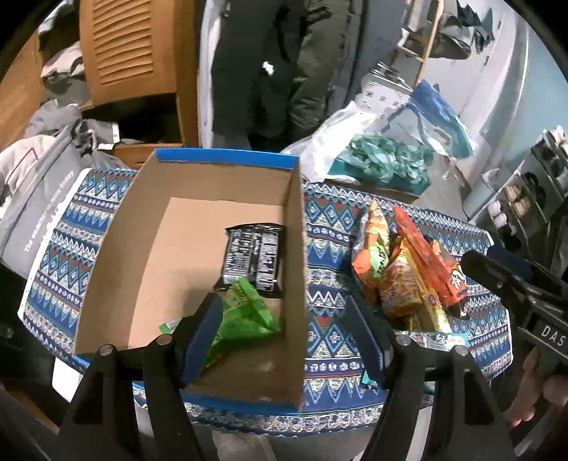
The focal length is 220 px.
[request] depth of the spot at pixel (123, 269)
Measure in cm. Say it as you would aloud.
[reply] twenty-three centimetres
[request] What depth does the camera see the spot at pixel (372, 250) at in cm? Say it as you would aloud.
[reply] twenty-nine centimetres
[request] how far between the spot at pixel (372, 250) and the spot at pixel (131, 359)
Measure in cm. Say it as you would aloud.
[reply] thirty centimetres
[request] Could you check if the spot at pixel (383, 121) is closer to the camera than 30 centimetres? True or false?
[reply] false
[request] In this picture, how far from the camera is the spot at pixel (131, 359) in cm? Say it as you would aloud.
[reply] six centimetres
[request] The spot at pixel (288, 225) is it farther from camera than the spot at pixel (109, 333)? True or false?
[reply] true
[request] depth from camera for the spot at pixel (105, 194)
Measure in cm. Say it as you would aloud.
[reply] thirty-four centimetres
[request] Please estimate how far the spot at pixel (383, 121) lies from the spot at pixel (123, 269). Measure in cm. Say it as you would aloud.
[reply] seventy-three centimetres
